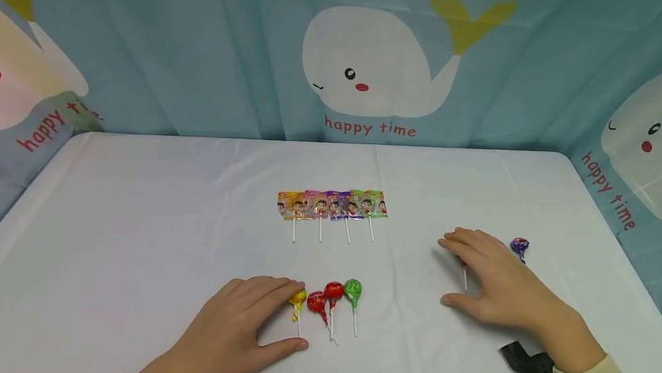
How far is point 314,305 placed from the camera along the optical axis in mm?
432

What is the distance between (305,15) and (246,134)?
11.30 inches

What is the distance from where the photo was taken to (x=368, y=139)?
2.105 feet

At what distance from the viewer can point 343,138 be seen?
65.2cm

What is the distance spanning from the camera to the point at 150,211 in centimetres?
54.0

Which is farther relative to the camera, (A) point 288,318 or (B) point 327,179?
(B) point 327,179

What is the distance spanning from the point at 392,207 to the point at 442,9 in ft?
1.12

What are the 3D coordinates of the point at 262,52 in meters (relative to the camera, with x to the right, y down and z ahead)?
(-0.103, -0.228, 0.502)

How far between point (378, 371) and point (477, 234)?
248 millimetres

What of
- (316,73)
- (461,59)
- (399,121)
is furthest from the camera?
(399,121)

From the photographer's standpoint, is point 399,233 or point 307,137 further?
point 307,137

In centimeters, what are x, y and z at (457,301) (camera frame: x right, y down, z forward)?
(17.4, 17.6, 41.6)

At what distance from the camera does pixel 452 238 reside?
1.505 feet

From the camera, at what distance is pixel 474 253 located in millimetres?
422

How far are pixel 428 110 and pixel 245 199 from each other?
36.8 cm

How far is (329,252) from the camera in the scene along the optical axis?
0.50m

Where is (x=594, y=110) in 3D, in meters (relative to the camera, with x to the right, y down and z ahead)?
(0.511, -0.165, 0.556)

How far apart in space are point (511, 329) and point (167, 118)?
2.271 feet

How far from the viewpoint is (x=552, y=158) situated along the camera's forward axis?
63.4cm

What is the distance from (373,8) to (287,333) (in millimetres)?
500

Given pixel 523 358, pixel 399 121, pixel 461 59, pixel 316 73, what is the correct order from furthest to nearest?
pixel 399 121 → pixel 316 73 → pixel 461 59 → pixel 523 358

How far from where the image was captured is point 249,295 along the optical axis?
0.40 metres

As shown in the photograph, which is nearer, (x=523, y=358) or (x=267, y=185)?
(x=523, y=358)
